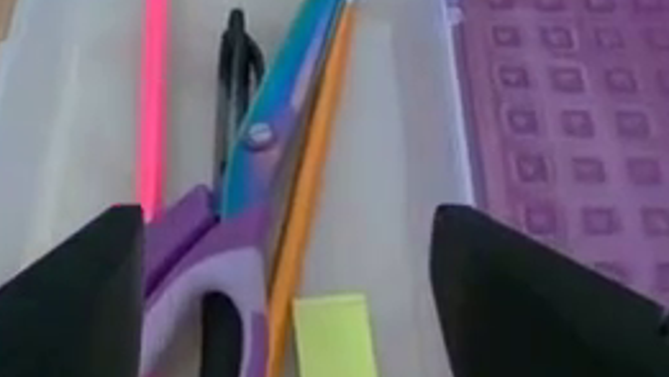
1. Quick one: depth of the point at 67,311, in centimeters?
Roughly 7.3 cm
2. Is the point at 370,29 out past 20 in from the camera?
No
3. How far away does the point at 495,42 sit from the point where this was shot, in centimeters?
Roughly 28.9 cm
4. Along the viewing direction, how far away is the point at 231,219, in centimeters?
Roughly 22.8 cm
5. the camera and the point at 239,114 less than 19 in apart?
Yes
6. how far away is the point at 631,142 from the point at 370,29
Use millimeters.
Roughly 89 mm
